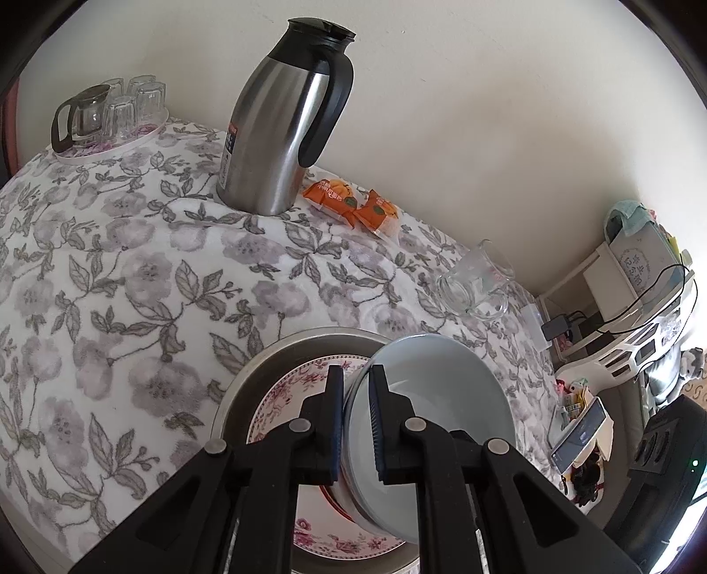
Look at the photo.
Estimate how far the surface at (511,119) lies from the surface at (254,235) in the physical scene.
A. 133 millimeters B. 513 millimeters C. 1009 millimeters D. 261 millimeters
B. 513 millimeters
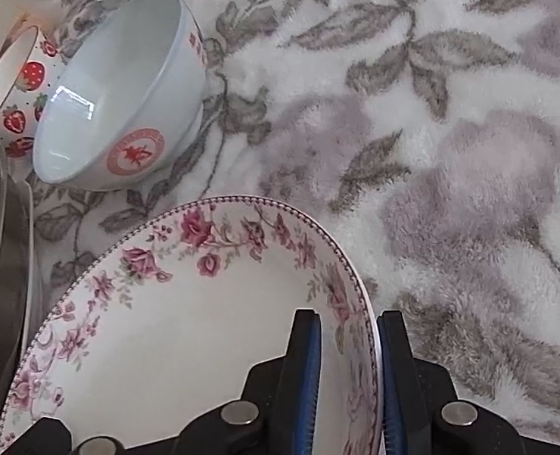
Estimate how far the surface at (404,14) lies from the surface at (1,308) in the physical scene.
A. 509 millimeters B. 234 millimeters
B. 234 millimeters
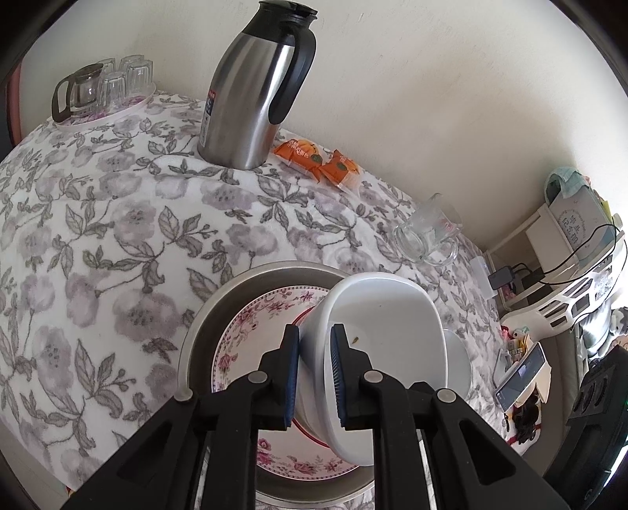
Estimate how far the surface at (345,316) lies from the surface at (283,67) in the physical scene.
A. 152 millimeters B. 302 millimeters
B. 302 millimeters
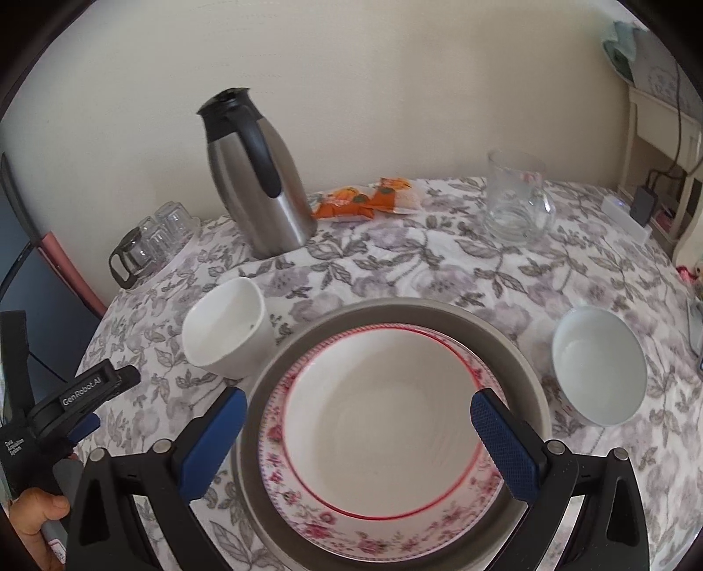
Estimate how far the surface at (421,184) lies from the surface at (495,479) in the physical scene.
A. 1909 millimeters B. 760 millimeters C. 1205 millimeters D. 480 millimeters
D. 480 millimeters
